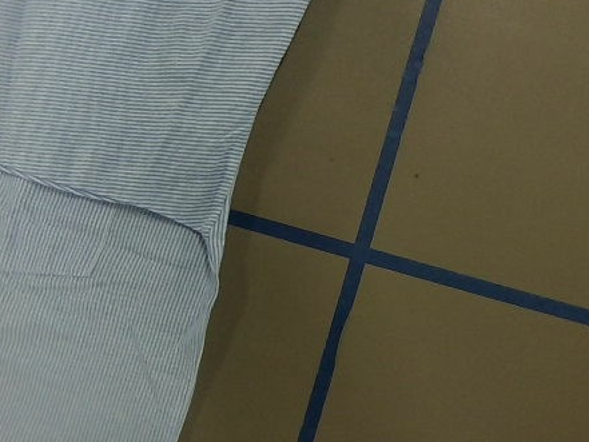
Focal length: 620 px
- depth at the surface at column 90, row 216 (mm): 392
- depth at the surface at column 78, row 231 (mm): 393
- depth at the surface at column 440, row 94 (mm): 385
- the surface at column 36, row 112 camera depth (mm): 390
- measured distance the surface at column 203, row 24 to the surface at column 78, row 231 (mm): 152
